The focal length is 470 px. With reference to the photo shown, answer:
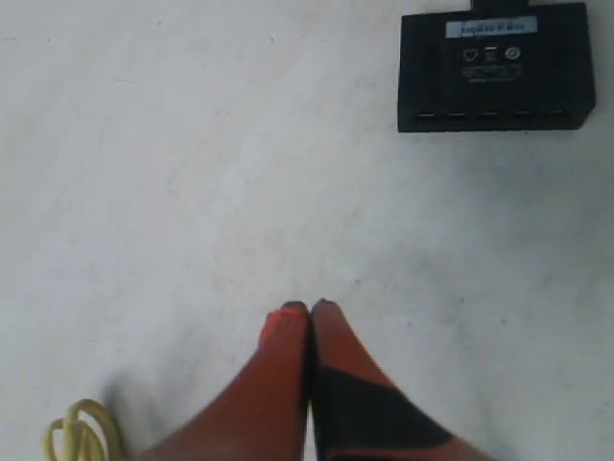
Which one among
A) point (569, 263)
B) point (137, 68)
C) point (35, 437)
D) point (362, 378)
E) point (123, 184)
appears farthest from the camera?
point (137, 68)

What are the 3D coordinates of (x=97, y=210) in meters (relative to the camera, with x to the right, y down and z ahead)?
(-0.113, 0.001, 0.259)

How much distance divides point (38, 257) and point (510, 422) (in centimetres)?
24.1

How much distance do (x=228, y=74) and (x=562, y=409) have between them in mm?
229

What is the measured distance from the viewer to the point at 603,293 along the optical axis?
7.66 inches

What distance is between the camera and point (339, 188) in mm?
234

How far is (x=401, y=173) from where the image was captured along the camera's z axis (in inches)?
9.04

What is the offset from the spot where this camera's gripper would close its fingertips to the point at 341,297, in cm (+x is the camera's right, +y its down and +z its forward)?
(1.5, 0.8, 9.6)

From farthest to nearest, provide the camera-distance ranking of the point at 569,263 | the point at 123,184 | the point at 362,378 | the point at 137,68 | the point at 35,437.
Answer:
the point at 137,68 → the point at 123,184 → the point at 35,437 → the point at 569,263 → the point at 362,378

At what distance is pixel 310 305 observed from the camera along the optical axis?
0.680ft

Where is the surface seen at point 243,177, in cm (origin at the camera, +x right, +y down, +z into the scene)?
(-3.3, -1.7, 24.8)

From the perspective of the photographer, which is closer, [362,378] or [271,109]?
[362,378]

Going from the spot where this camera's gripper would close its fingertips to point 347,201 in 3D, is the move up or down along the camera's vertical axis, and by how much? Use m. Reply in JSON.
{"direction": "up", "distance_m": 0.036}

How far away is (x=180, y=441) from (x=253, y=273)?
0.17m

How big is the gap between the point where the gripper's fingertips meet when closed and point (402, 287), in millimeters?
101

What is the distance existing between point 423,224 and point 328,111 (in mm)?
79

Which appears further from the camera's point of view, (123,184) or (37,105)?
(37,105)

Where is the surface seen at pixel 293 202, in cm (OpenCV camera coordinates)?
(-0.6, -0.3, 23.7)

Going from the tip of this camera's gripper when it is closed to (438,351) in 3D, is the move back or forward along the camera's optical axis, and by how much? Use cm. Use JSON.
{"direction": "forward", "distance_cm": 8.0}

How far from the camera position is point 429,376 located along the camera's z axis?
7.77 inches

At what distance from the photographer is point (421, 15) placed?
0.756ft

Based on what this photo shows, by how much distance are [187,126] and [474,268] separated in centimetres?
16.8

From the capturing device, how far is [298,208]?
23.5 cm

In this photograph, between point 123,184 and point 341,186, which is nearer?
point 341,186

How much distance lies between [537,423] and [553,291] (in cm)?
5.2

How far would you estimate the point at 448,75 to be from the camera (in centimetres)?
21.6

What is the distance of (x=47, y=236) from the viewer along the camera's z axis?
26.0 cm
